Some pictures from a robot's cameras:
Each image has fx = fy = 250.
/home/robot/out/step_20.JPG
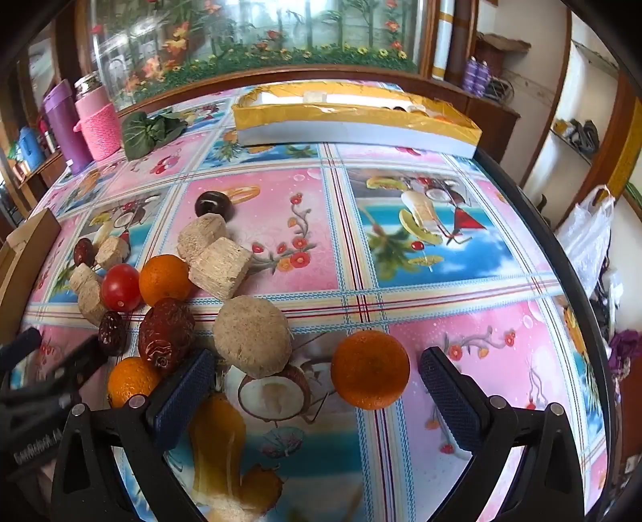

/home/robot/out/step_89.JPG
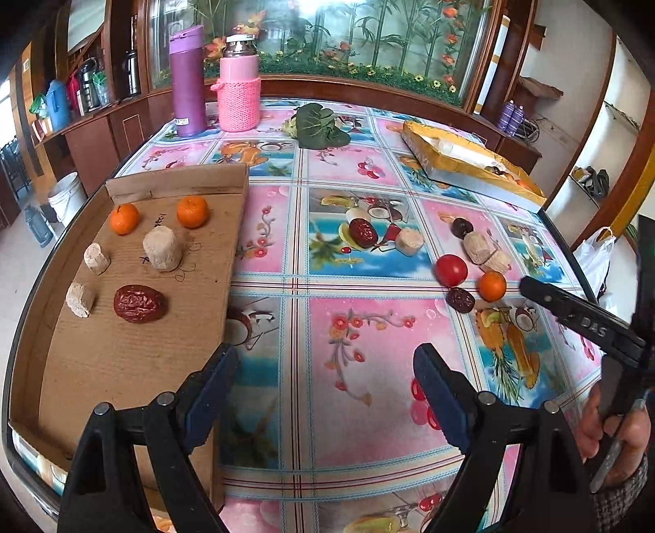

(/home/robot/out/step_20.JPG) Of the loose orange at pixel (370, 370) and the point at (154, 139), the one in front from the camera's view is the loose orange at pixel (370, 370).
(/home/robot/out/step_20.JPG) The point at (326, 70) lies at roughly 84.4 cm from the camera.
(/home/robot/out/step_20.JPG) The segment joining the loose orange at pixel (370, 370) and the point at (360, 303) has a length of 4.9 cm.
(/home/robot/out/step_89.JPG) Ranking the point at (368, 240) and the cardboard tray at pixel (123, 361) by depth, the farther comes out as the point at (368, 240).
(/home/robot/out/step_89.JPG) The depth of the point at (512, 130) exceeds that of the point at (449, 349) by 81.1 cm.
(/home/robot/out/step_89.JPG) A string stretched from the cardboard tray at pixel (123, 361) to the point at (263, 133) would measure 40.7 cm.
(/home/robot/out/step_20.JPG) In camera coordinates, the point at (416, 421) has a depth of 9.3 cm.
